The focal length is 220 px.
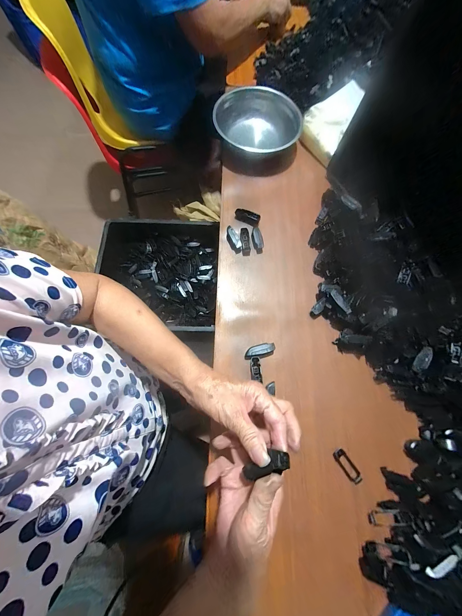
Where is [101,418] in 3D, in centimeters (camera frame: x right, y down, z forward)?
(-15.8, 13.5, 26.5)

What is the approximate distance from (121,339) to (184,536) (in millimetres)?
395

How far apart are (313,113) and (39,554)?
2.802 ft

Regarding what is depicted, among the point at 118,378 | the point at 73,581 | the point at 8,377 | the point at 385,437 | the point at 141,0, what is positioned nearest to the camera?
the point at 8,377

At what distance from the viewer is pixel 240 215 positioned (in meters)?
0.480

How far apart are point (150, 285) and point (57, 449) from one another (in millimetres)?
674

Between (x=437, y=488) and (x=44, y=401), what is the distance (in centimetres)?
55.4

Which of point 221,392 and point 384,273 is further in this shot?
point 384,273

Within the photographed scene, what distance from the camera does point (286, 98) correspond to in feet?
1.763

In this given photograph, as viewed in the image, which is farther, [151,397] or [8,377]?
[151,397]

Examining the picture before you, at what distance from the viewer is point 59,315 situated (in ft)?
0.836

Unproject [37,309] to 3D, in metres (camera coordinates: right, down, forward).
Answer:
(-0.200, 0.002, 0.224)

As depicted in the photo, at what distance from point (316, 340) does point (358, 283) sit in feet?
0.430

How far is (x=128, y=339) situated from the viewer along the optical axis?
0.983 feet

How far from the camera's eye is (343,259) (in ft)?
1.382

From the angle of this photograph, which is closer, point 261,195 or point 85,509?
point 85,509

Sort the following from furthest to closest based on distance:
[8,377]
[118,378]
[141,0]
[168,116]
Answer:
1. [168,116]
2. [141,0]
3. [118,378]
4. [8,377]

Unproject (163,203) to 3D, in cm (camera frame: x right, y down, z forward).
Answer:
(-33.6, -52.0, 108.3)

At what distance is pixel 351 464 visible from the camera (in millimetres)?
357

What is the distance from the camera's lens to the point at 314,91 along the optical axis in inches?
23.30

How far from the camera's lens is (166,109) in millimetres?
716

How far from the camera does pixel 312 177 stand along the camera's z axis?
26.14 inches

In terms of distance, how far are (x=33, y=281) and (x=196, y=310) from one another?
0.586 m
